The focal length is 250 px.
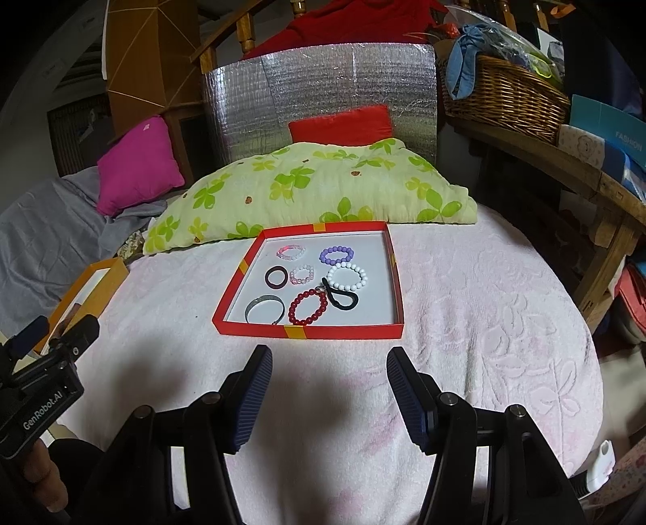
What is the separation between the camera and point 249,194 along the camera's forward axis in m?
0.541

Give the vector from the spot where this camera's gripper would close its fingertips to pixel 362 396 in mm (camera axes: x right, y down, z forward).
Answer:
(38, 89, 128)

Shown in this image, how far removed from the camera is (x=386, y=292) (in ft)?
1.222

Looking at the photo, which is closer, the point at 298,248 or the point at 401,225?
the point at 298,248

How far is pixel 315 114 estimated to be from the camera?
2.841 feet

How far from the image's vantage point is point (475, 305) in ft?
1.111

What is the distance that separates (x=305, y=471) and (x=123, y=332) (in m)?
0.429

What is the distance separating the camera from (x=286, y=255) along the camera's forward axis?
46.6cm

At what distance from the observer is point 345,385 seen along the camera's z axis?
0.270m

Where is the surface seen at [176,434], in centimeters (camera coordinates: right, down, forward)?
(-5.0, 5.0, 6.0)

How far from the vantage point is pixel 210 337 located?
1.143 feet

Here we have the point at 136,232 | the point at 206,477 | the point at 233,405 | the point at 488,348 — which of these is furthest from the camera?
the point at 136,232

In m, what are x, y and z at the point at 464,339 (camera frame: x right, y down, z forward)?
(0.187, 0.075, 0.295)

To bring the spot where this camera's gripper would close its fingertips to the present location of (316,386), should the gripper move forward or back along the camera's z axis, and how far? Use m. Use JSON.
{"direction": "forward", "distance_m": 0.144}

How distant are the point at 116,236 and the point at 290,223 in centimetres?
60.6

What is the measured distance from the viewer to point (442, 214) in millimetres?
503

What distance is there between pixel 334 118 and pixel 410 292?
827 mm

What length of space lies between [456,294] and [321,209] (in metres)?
0.330

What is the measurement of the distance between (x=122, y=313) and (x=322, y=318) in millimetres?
456

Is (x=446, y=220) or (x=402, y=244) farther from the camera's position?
(x=446, y=220)

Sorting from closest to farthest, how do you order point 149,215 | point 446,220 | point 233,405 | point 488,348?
1. point 233,405
2. point 488,348
3. point 446,220
4. point 149,215

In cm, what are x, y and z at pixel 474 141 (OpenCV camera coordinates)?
(64.4, -62.4, 81.2)

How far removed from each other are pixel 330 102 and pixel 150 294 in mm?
948

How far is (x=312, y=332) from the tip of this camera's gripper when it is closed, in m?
0.187

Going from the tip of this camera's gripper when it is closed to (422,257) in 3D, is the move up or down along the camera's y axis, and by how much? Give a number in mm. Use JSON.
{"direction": "up", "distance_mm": 86}

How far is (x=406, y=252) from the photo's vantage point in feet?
1.488

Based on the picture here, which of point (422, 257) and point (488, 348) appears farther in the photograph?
point (422, 257)
